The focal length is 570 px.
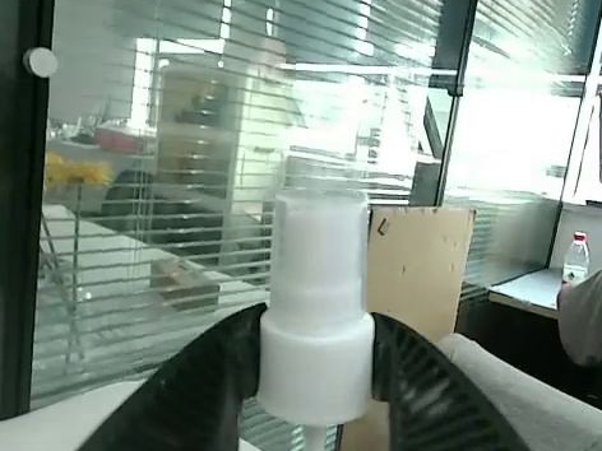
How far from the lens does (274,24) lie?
0.88 meters

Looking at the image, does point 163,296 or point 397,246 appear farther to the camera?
point 397,246

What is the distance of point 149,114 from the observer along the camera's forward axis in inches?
30.28

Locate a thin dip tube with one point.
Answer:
(311, 447)

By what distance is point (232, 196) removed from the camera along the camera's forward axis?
899mm

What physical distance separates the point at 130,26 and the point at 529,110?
1177 mm

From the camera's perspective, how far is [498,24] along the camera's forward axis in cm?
133.2

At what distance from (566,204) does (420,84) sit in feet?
3.49

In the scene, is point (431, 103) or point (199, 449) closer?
point (199, 449)

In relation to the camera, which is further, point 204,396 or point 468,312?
point 468,312

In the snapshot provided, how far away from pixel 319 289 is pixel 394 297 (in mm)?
1129

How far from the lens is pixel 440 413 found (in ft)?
0.31

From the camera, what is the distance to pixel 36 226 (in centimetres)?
68.4

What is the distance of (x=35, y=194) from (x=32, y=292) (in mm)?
117

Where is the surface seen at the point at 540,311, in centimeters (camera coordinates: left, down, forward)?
(-62.5, 22.5, 146.8)

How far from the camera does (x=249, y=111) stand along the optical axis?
0.88 metres

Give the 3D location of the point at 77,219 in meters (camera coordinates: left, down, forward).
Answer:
(0.277, -0.007, 0.737)

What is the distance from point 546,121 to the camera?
5.396 ft
